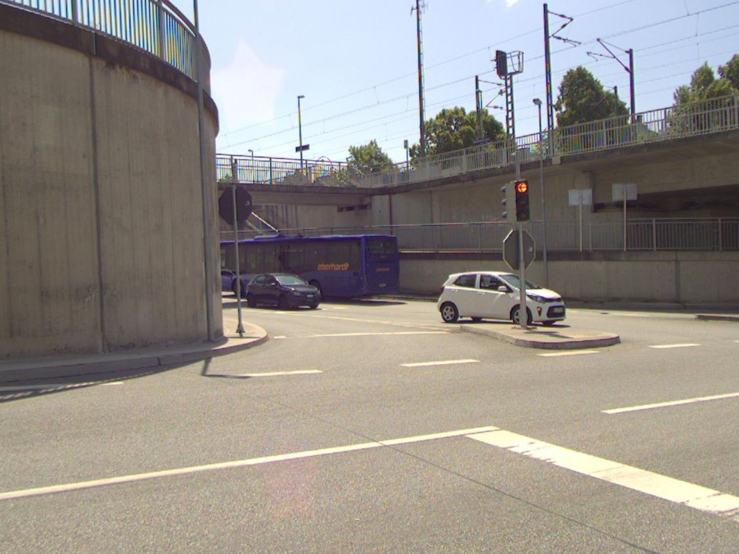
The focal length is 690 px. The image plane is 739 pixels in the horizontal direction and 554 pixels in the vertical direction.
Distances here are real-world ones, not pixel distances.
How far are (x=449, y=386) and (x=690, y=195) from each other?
3061 cm

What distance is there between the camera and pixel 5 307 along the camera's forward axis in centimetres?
906

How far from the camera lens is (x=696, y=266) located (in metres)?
29.0

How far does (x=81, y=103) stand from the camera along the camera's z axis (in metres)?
10.3

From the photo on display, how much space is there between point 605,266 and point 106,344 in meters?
23.6

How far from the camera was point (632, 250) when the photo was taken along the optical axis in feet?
95.9

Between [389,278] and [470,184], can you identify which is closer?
[389,278]

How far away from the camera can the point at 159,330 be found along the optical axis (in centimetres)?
1219

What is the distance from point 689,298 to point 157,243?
74.4ft

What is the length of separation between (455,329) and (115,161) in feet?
28.4

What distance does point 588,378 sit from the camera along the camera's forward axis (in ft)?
30.9

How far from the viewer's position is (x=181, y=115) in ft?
43.9

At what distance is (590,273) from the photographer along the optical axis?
29.9 meters

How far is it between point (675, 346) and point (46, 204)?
1117 cm

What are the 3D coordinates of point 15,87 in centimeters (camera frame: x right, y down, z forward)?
(-502, -259, 922)

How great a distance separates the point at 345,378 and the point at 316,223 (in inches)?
1448

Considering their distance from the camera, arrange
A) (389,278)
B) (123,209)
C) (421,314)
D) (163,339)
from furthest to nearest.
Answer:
1. (389,278)
2. (421,314)
3. (163,339)
4. (123,209)

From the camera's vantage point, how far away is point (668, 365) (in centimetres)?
1093

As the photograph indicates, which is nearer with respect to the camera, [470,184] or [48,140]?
[48,140]

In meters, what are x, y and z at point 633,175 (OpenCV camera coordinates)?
(11.29, -4.23, 31.10)

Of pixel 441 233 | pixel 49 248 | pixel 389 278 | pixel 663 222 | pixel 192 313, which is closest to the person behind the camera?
pixel 49 248

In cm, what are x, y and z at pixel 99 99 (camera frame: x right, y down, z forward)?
(-435, -277, 1064)

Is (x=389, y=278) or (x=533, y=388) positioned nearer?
(x=533, y=388)
